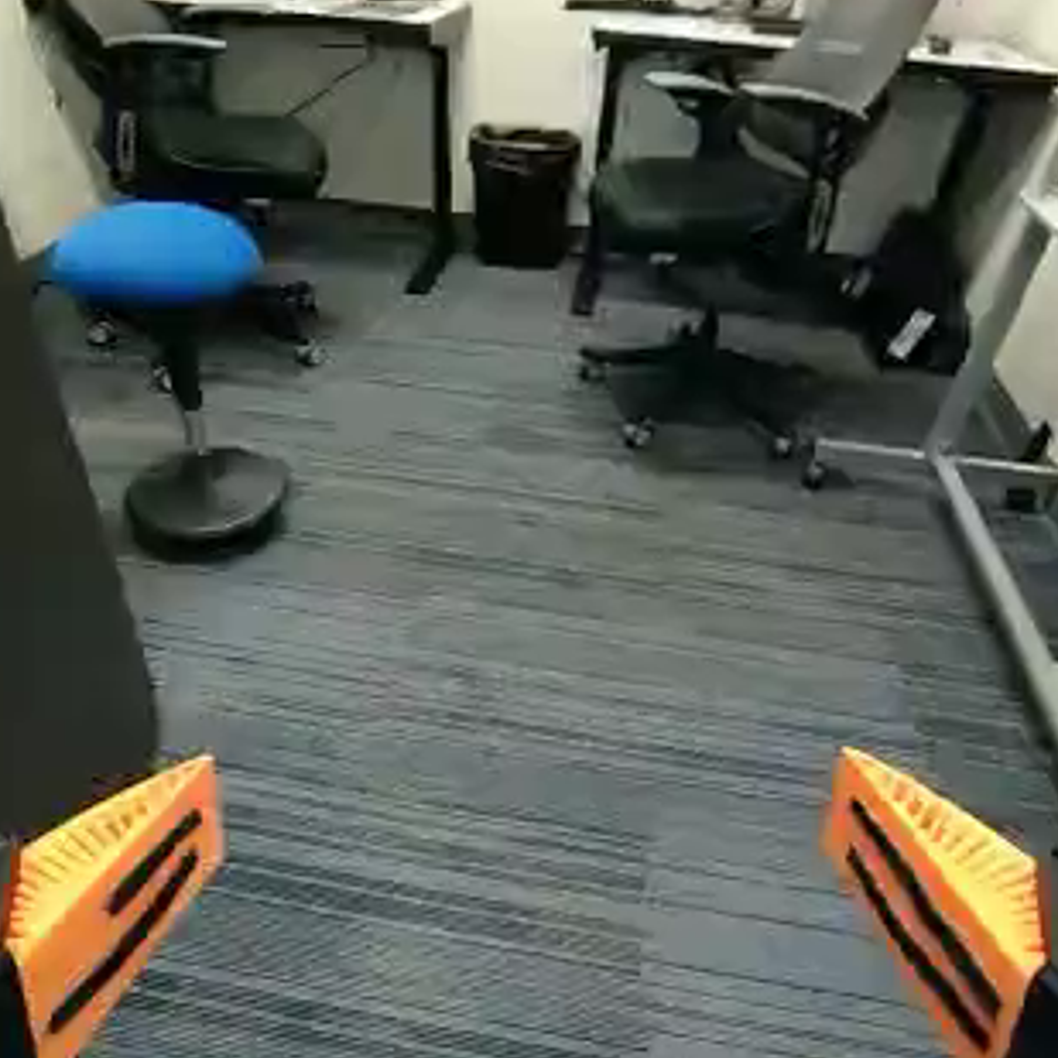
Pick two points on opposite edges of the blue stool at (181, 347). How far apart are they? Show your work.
Real size: about 59.2 cm
Edge pixels: (133, 202), (245, 540)
Apparent size = sqrt((245 - 133)^2 + (540 - 202)^2) = 356 px
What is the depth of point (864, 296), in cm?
267.2
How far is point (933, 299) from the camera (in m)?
2.364
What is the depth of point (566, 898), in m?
1.103
